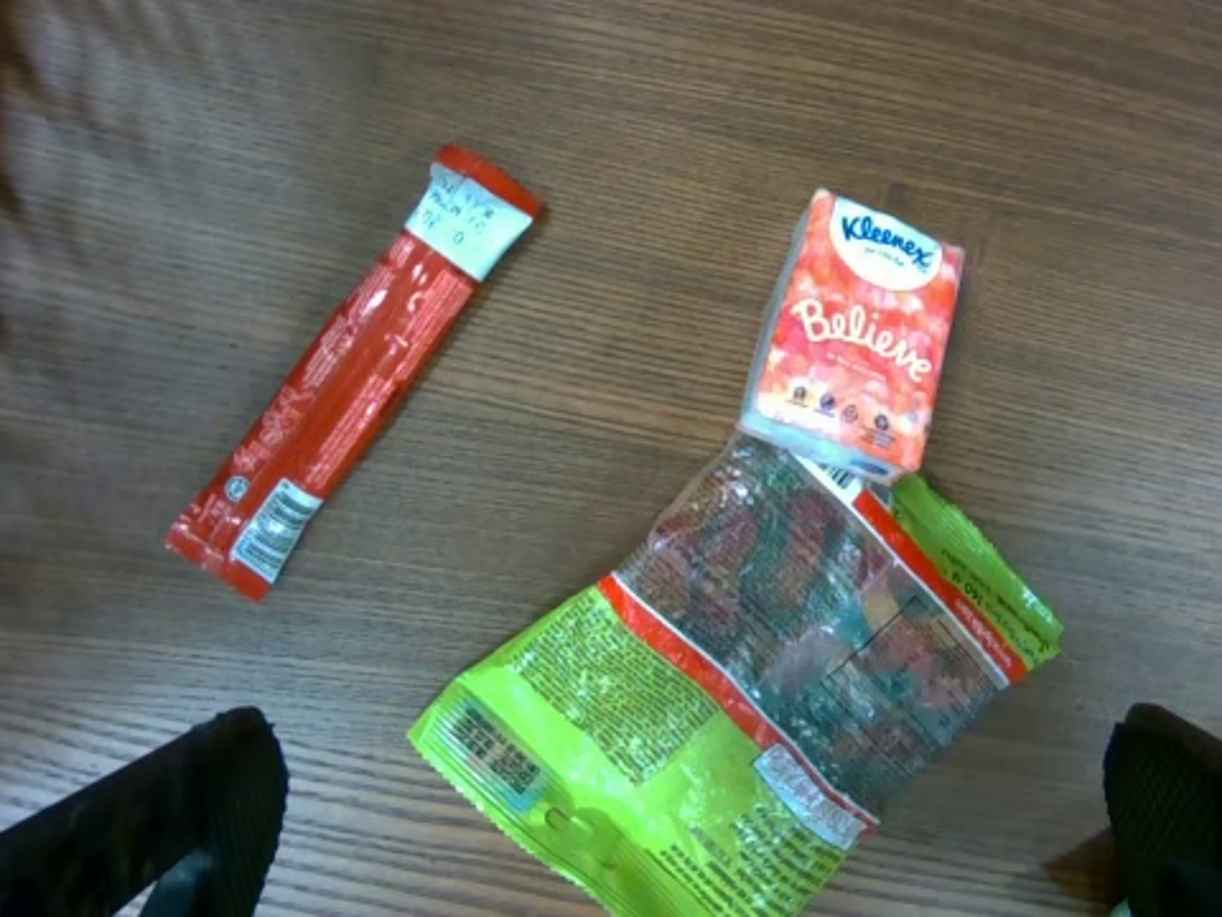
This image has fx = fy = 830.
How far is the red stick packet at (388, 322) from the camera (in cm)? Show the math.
Actual span: about 15.2 cm
Endpoints: (212, 571), (498, 169)
Apparent span = sqrt((498 - 212)^2 + (571 - 169)^2) = 493 px
Distance from the camera = focal length * actual span / apparent span = 830 * 15.2 / 493 = 25.6 cm
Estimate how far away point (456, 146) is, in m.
0.254
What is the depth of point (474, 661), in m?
0.272
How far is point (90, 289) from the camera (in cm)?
24.5
